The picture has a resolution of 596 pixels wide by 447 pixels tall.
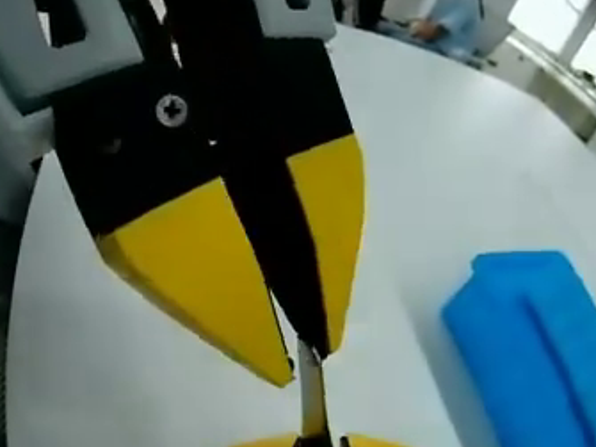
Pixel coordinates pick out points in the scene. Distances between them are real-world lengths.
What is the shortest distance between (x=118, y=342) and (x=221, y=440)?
0.223 feet

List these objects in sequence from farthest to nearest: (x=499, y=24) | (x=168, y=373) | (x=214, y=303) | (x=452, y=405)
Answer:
(x=499, y=24) → (x=452, y=405) → (x=168, y=373) → (x=214, y=303)

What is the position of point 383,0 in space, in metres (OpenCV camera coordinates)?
(0.530, -1.460, 2.095)

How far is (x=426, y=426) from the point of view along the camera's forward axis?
0.572 feet

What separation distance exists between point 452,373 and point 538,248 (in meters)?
0.216

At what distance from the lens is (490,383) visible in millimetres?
187

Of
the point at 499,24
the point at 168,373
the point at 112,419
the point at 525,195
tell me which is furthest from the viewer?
the point at 499,24

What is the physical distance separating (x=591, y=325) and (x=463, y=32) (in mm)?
2084

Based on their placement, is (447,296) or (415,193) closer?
(447,296)

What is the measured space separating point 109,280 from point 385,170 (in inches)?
9.81

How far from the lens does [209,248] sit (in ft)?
0.214

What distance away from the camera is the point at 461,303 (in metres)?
0.215

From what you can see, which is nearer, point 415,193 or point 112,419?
point 112,419

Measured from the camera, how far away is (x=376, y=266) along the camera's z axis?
248 millimetres

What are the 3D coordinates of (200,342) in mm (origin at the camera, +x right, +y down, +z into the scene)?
(-49, 58, 175)

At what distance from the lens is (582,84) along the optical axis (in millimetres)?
3579

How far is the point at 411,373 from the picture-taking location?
0.645 ft

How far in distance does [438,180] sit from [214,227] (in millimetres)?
330

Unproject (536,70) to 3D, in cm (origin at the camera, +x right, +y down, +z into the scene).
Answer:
(189.4, -128.1, 241.1)

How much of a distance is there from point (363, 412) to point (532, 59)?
3263mm

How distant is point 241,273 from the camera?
2.74 inches

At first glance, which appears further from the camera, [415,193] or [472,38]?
[472,38]

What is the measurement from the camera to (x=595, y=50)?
3801 millimetres
